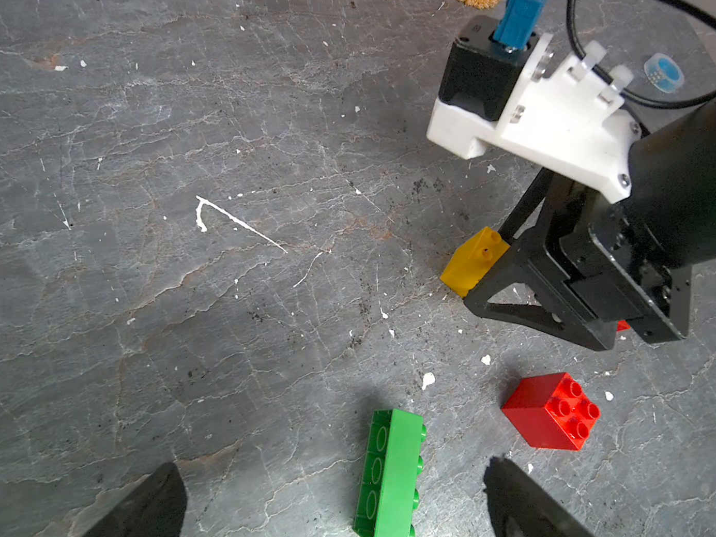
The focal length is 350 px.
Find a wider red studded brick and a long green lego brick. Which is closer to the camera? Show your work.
Wider red studded brick: at (550, 411), depth ≈ 21.1 cm
Long green lego brick: at (387, 494), depth ≈ 17.7 cm
Depths: 17.7 < 21.1
Closer to the camera: long green lego brick
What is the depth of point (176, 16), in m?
0.28
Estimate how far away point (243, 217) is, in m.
0.24
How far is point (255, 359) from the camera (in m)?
0.21
